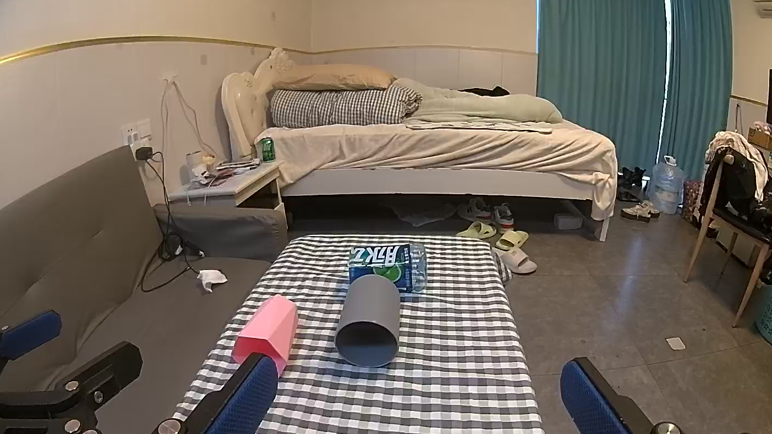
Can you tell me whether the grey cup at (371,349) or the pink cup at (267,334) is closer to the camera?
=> the pink cup
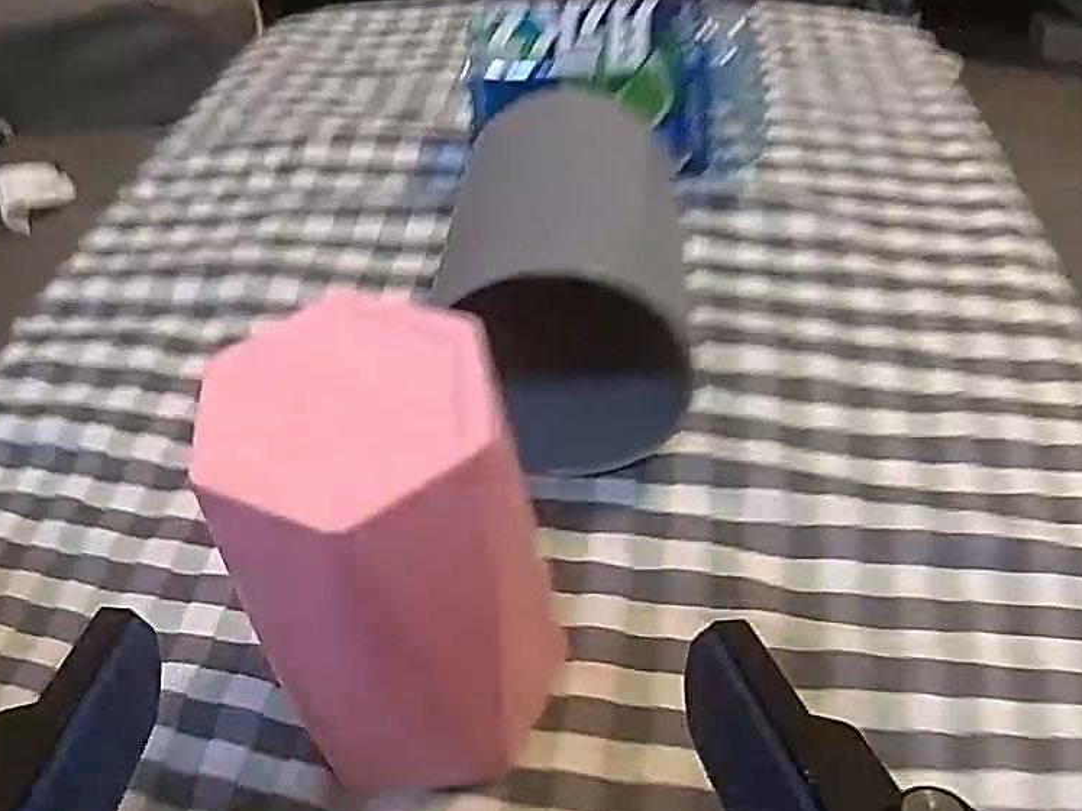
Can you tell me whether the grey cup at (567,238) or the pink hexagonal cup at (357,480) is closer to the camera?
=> the pink hexagonal cup
